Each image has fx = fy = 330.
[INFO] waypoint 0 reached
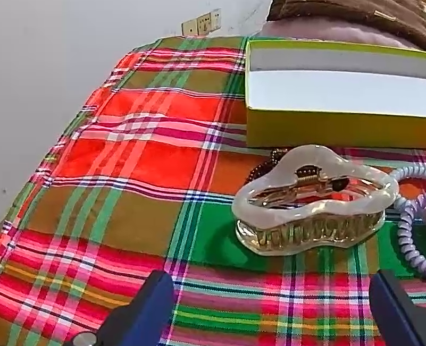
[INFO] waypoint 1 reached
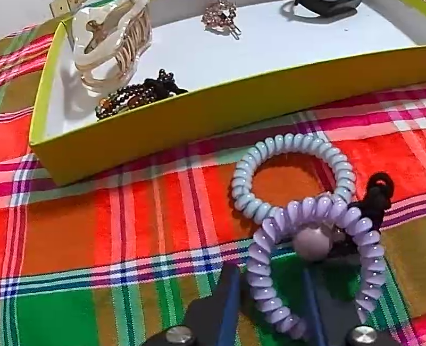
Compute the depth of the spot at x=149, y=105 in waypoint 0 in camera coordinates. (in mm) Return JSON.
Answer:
{"value_mm": 301}
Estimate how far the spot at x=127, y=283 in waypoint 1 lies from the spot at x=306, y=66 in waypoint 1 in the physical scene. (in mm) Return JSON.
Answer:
{"value_mm": 128}
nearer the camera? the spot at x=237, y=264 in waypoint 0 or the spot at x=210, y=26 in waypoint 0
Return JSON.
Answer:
{"value": "spot at x=237, y=264 in waypoint 0"}
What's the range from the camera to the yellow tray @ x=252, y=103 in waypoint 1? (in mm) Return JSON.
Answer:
{"value_mm": 158}
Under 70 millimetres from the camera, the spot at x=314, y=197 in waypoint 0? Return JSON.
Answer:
{"value": false}
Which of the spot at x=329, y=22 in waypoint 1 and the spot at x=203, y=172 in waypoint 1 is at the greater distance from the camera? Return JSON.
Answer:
{"value": "spot at x=329, y=22 in waypoint 1"}
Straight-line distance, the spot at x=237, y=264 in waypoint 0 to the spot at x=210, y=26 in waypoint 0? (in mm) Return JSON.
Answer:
{"value_mm": 1330}
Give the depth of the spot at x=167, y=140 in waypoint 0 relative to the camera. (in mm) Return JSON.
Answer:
{"value_mm": 257}
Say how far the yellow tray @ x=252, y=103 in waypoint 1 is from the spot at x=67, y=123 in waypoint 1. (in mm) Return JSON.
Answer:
{"value_mm": 120}
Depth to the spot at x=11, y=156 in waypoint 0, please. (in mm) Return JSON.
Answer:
{"value_mm": 796}
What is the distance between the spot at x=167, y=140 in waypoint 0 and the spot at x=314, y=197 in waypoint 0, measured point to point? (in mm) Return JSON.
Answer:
{"value_mm": 132}
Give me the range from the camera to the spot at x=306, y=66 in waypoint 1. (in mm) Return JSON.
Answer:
{"value_mm": 147}
